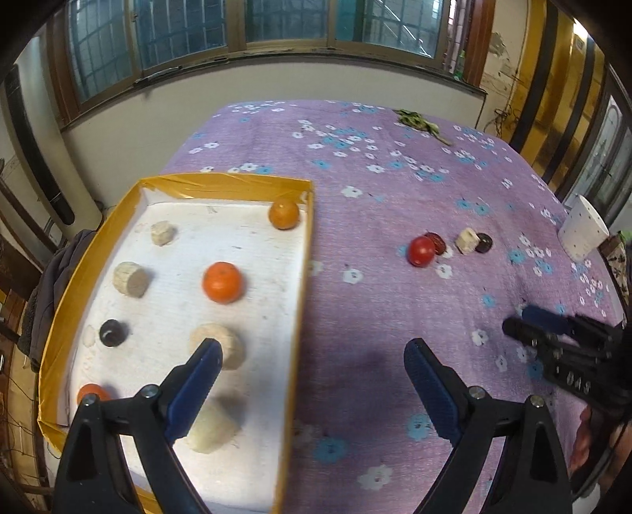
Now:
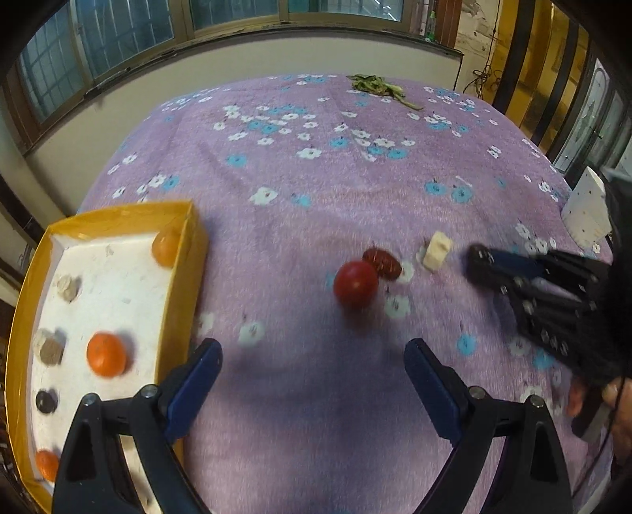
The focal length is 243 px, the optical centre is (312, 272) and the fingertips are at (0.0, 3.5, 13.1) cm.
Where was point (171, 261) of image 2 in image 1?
[289, 222]
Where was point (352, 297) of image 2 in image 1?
[419, 259]
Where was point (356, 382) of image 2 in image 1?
[423, 313]
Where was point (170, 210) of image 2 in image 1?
[288, 185]
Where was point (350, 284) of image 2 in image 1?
[419, 250]
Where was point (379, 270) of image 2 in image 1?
[434, 245]
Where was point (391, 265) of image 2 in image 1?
[440, 244]
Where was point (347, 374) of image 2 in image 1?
[417, 307]
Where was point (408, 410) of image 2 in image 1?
[455, 335]
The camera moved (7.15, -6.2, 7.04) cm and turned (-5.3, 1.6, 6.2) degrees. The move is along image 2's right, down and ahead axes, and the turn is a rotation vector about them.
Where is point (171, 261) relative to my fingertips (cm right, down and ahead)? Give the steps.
Match in image 1: (289, 222)
Lens distortion: too large to triangulate
Depth by eye ≈ 16.4 cm
Right of the camera ≈ -10.8 cm
Down from the camera ≈ -0.8 cm
Offset = (right, down, depth) - fingertips = (-10.8, -0.8, 16.4) - (0.0, 3.5, 13.1) = (-10.8, -4.3, 3.3) cm
Would the fingertips close on that exact spot? no
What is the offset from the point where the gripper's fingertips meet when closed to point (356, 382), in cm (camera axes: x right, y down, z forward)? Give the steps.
Match in image 1: (423, 313)
Lens distortion: small
With the camera's turn undone = (423, 313) rotated by (5.3, -1.6, -6.2) degrees = (416, 278)
Shift in y = 278 - 382 = -104 px
Pixels from centre = 278 - 272 = 6 px
Depth = (focal length × move down - pixels from centre × move ahead) / shift = (243 × (-6.2) - 6 × 7.04) / (-104) = (-1506.6 - 42.24) / (-104) = -1548.84 / (-104) = 14.9 cm
Right of the camera ≈ 3.0 cm
Down from the camera ≈ 7.4 cm
Offset = (right, down, depth) - fingertips = (3.0, 7.4, 14.9) - (0.0, 3.5, 13.1) = (3.0, 3.9, 1.8) cm
Would the fingertips close on that exact spot? no
